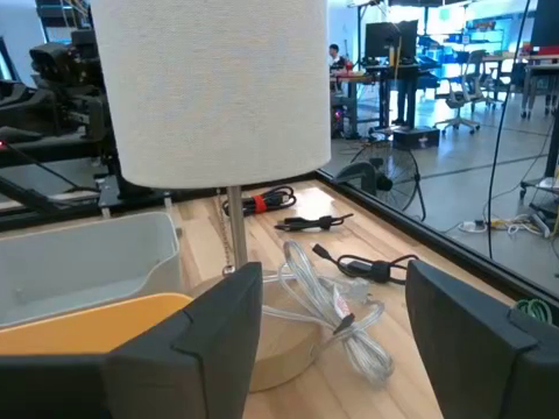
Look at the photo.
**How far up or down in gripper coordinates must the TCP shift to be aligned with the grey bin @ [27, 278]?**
16.2 cm down

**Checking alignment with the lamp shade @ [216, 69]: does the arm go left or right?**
Left

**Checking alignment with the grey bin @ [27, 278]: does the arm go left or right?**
Left

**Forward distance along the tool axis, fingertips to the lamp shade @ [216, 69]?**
12.9 cm

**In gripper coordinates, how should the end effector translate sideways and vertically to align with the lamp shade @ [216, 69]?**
5.9 cm left and 5.7 cm up

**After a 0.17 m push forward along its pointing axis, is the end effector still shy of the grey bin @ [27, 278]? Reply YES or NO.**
YES

